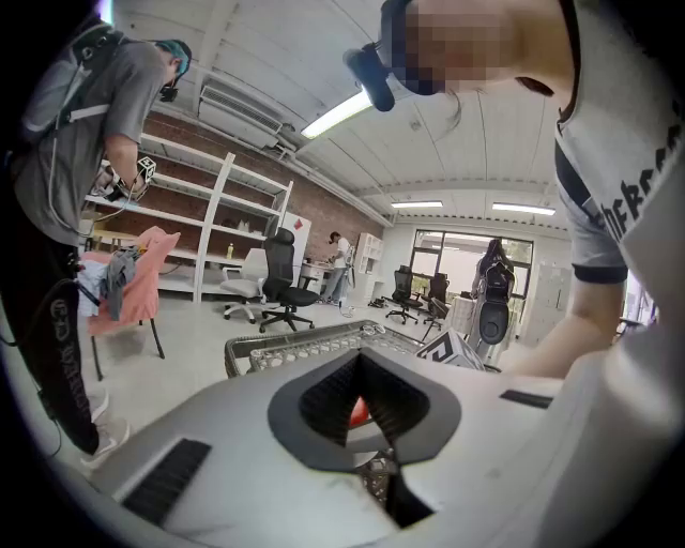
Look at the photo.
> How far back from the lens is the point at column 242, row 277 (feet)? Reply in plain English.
Roughly 6.2 ft from the viewpoint.
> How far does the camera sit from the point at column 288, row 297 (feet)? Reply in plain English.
Roughly 5.0 ft from the viewpoint.
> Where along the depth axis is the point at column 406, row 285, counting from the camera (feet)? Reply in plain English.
The point at column 406, row 285 sits about 10.5 ft away.
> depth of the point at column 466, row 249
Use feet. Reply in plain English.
About 12.5 ft from the camera.
